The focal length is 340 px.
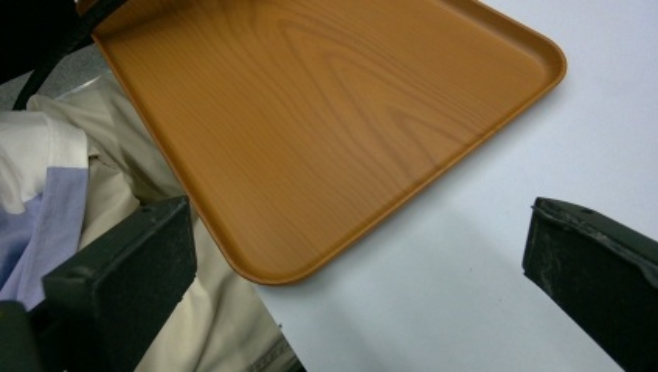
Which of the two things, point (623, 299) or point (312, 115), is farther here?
point (312, 115)

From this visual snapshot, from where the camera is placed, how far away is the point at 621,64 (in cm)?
24.1

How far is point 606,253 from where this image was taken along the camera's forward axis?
6.7 cm

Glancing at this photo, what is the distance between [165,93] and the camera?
0.267 m

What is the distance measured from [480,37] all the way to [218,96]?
21.0 cm

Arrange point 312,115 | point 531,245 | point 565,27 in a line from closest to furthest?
1. point 531,245
2. point 312,115
3. point 565,27

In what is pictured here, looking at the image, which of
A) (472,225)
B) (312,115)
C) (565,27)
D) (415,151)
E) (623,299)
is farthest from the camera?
(565,27)

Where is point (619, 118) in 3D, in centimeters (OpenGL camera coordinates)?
(19.0, 4.4, -21.9)

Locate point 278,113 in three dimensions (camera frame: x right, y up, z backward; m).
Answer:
(-0.036, 0.052, -0.244)

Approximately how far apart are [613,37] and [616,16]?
2.7 cm

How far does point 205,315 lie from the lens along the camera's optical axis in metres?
0.209

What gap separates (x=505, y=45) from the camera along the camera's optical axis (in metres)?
0.256

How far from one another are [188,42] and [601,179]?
326mm

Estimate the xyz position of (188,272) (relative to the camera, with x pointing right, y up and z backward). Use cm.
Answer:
(-3.6, -2.2, -8.7)

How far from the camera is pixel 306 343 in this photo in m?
0.171

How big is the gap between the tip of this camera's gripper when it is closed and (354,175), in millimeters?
101

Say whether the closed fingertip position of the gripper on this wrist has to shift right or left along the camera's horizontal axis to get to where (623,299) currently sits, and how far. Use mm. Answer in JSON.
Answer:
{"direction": "right", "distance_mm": 49}

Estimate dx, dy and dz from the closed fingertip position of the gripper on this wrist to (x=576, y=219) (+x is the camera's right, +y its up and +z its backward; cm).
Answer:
(4.7, -0.1, 3.7)

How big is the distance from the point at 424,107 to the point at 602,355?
0.545ft

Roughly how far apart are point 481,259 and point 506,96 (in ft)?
0.393

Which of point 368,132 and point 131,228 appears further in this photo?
point 368,132

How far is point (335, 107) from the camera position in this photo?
9.49 inches

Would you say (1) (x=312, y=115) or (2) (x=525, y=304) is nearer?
(2) (x=525, y=304)

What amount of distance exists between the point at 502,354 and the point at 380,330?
0.058 meters

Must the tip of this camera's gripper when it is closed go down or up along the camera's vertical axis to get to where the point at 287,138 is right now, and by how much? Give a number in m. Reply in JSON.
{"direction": "up", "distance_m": 0.039}

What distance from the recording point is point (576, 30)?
10.32 inches

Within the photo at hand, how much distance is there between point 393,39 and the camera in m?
0.272
